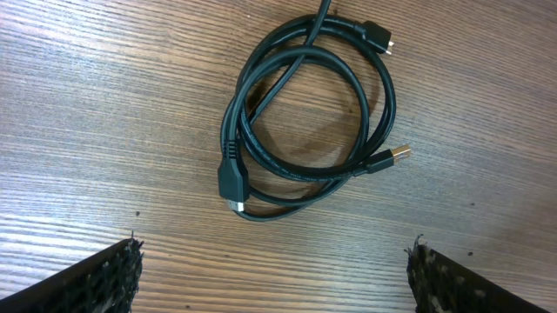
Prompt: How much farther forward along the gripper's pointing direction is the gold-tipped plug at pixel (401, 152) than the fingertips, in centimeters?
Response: 10 centimeters

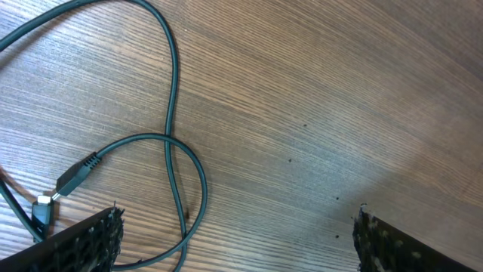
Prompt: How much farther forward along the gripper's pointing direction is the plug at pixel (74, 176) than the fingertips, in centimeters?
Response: 10 centimeters

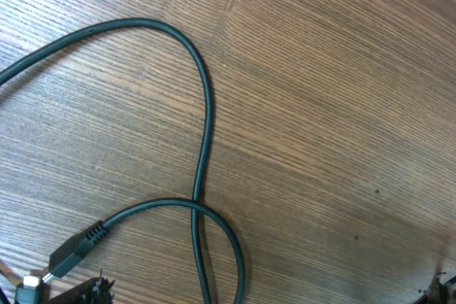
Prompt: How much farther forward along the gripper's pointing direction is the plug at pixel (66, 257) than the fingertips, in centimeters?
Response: 10 centimeters

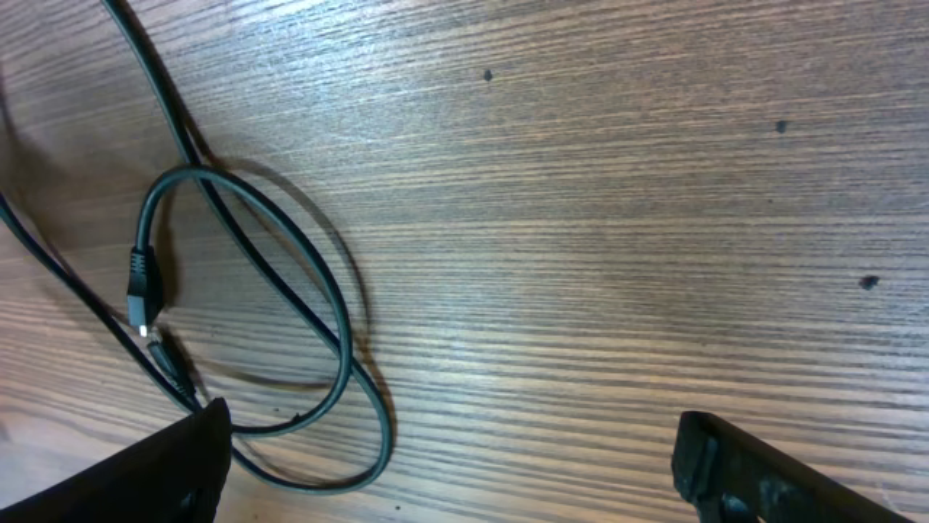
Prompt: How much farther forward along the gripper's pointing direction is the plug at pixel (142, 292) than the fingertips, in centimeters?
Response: 13 centimeters

